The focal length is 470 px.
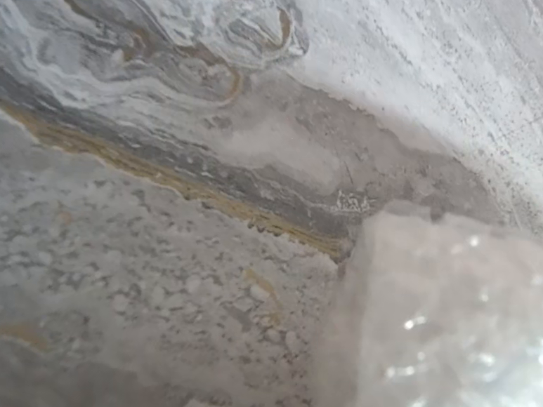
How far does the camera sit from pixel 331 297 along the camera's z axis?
131 millimetres

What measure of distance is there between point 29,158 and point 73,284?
2.7 centimetres

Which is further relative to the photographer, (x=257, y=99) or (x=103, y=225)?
(x=257, y=99)

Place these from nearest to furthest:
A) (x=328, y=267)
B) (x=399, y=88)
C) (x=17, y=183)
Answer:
1. (x=17, y=183)
2. (x=328, y=267)
3. (x=399, y=88)

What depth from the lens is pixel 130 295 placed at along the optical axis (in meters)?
0.116

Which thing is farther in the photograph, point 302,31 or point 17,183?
point 302,31

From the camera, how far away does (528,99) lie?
0.195 m

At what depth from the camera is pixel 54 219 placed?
114 millimetres

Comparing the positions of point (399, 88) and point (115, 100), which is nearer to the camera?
point (115, 100)

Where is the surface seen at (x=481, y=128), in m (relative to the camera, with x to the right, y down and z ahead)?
(0.084, -0.029, 0.177)

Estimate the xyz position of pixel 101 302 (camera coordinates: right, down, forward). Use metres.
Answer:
(-0.035, 0.020, 0.114)

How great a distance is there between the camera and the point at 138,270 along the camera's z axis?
0.387 ft

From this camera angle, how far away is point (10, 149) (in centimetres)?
11.5

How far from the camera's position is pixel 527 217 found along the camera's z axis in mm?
178

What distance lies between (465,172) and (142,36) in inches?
4.44

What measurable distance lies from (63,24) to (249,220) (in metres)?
0.059

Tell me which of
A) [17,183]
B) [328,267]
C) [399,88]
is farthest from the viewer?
[399,88]

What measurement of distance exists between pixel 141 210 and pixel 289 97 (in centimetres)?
5.2

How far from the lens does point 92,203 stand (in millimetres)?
118

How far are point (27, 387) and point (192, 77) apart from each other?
7.6cm

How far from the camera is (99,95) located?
12.4 centimetres

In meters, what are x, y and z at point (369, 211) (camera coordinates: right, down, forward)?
(0.032, 0.003, 0.147)

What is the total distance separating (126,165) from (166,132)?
1.3 cm
